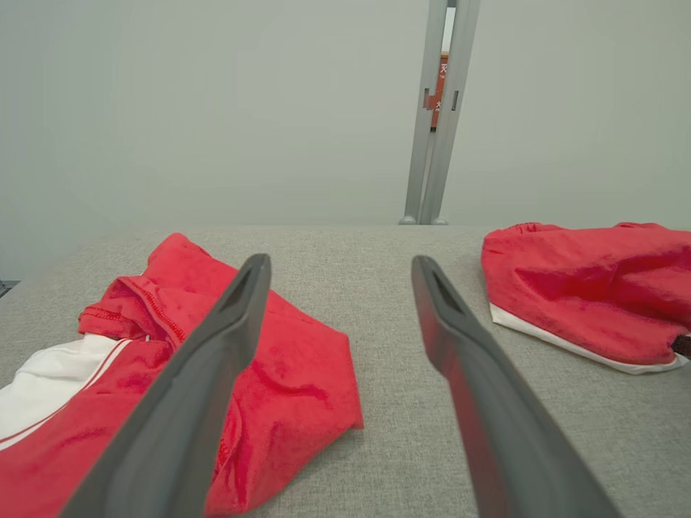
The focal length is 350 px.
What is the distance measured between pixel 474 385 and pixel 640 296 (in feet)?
0.94

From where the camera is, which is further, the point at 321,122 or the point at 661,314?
the point at 321,122

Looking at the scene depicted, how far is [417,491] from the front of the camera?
0.19 metres

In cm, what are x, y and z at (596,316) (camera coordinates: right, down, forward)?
(19.1, 4.4, 27.4)

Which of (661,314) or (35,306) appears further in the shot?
(35,306)

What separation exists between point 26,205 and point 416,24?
0.87 metres

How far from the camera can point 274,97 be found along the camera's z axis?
635 millimetres

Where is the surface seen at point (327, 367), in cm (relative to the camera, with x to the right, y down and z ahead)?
(-1.1, 6.6, 21.7)

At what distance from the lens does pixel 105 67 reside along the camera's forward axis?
0.58m

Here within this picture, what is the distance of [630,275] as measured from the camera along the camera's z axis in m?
0.28

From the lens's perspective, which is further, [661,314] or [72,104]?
[72,104]

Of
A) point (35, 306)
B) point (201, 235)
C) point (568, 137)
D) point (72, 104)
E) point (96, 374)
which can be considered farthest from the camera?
point (568, 137)

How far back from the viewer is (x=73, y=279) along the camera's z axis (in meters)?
0.35

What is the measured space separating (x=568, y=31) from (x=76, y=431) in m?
0.84

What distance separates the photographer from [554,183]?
29.74 inches

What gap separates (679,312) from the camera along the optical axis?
26.0 centimetres

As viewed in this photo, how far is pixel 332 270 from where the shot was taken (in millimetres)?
350

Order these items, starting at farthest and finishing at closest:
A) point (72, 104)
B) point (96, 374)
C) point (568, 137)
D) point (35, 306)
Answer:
1. point (568, 137)
2. point (72, 104)
3. point (35, 306)
4. point (96, 374)

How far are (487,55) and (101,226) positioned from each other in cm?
85.2

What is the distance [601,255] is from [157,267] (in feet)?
1.12

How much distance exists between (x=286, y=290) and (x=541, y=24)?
648 mm

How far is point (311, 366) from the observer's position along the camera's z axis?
0.22 meters

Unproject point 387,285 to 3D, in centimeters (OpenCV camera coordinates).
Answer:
(3.9, 2.4, 33.0)
